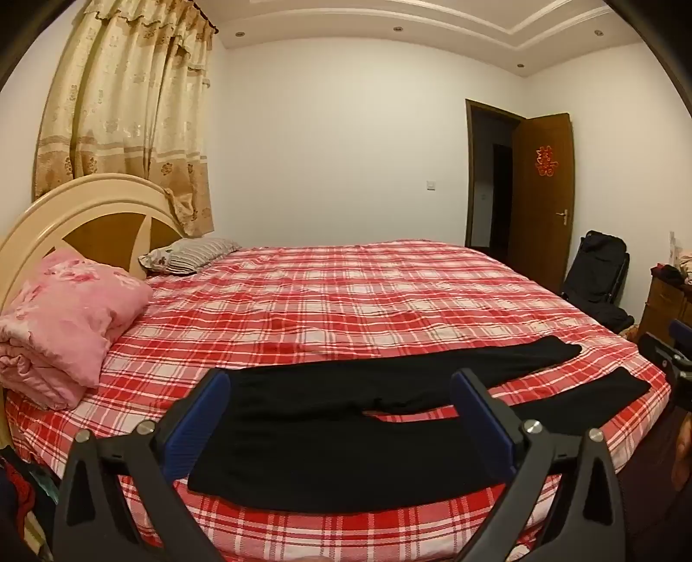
Pick the nearer of the spot at column 418, row 337 and the spot at column 214, row 163.
Answer:
the spot at column 418, row 337
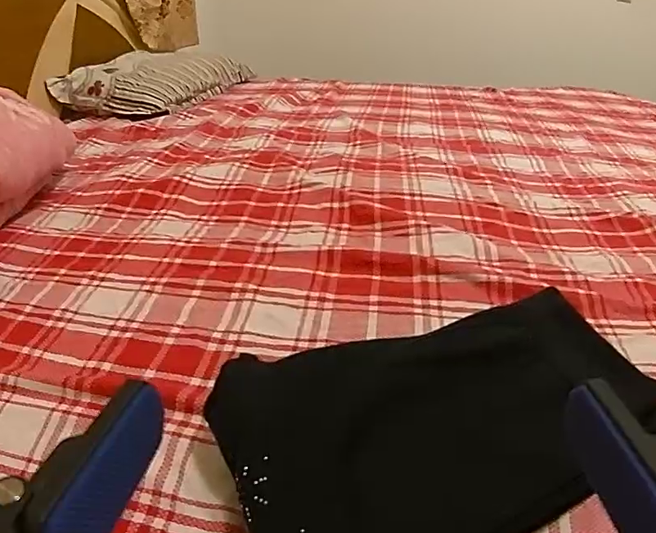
Pick the nearer of the spot at column 393, row 105 and the spot at column 626, row 81.
Answer:
the spot at column 393, row 105
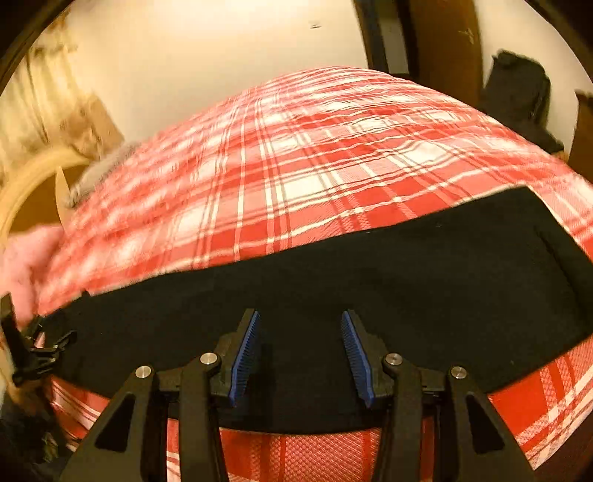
Pick the nearer of the spot at column 386, row 362 and the spot at column 142, row 182.
Answer:
the spot at column 386, row 362
